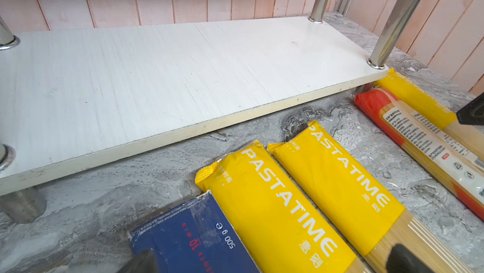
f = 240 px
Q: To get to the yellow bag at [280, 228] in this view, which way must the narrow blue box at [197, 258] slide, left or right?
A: Right.
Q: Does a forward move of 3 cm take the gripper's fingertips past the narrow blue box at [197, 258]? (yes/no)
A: No.
